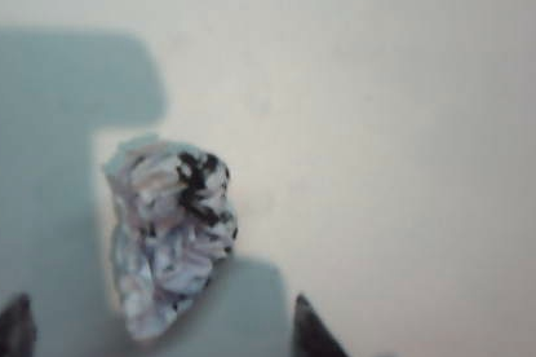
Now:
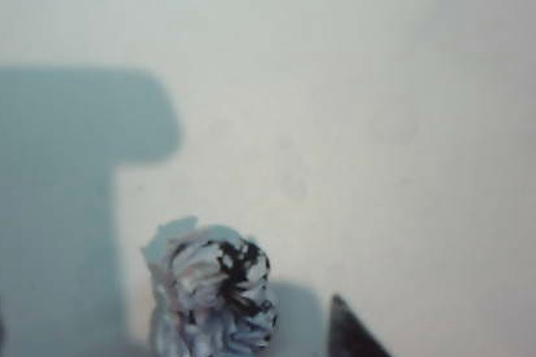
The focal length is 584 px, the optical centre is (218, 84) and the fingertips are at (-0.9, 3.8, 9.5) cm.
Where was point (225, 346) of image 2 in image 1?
[185, 256]
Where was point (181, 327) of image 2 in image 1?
[142, 242]
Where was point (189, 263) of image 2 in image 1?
[147, 173]
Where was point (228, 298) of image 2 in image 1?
[187, 207]
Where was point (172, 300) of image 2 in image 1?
[131, 213]
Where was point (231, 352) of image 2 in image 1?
[191, 262]
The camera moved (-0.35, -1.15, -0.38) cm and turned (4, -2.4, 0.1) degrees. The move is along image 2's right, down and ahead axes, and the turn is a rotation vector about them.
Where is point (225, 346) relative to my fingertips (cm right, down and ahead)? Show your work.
In image 1: (185, 256)
Lens distortion: small
With the camera's turn undone = (185, 256) rotated by (-4, 2.4, -0.1) degrees = (209, 301)
Parallax in y = 301 − 346 = -45 px
Pixels from centre = 301 − 84 = 217 px
Depth = (focal length × move down − pixels from centre × move ahead) / parallax = (584 × (-1.15) − 217 × (-0.38)) / (-45) = (-671.6 − (-82.46)) / (-45) = -589.14 / (-45) = 13.1 cm
Right of the camera = (x − centre x) × depth / focal length = (225 − 218) × 13.1 / 584 = 0.2 cm
Down from the camera = (y − centre y) × depth / focal length = (346 − 84) × 13.1 / 584 = 5.9 cm
Offset = (right, down, depth) − fingertips = (0.2, 5.9, 13.1) − (-0.9, 3.8, 9.5) = (1.1, 2.1, 3.6) cm
Between the fingers? no
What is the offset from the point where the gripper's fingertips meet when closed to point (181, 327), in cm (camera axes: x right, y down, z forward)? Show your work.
In image 1: (142, 242)
Lens distortion: small
With the camera's turn undone = (142, 242) rotated by (-4, 2.4, -0.1) degrees = (166, 286)
Parallax in y = 286 − 327 = -41 px
Pixels from centre = 286 − 84 = 202 px
Depth = (focal length × move down − pixels from centre × move ahead) / parallax = (584 × (-1.15) − 202 × (-0.38)) / (-41) = (-671.6 − (-76.76)) / (-41) = -594.84 / (-41) = 14.5 cm
Right of the camera = (x − centre x) × depth / focal length = (181 − 218) × 14.5 / 584 = -0.9 cm
Down from the camera = (y − centre y) × depth / focal length = (327 − 84) × 14.5 / 584 = 6.0 cm
Offset = (right, down, depth) − fingertips = (-0.9, 6.0, 14.5) − (-0.9, 3.8, 9.5) = (0.0, 2.2, 5.0) cm
Between the fingers? no
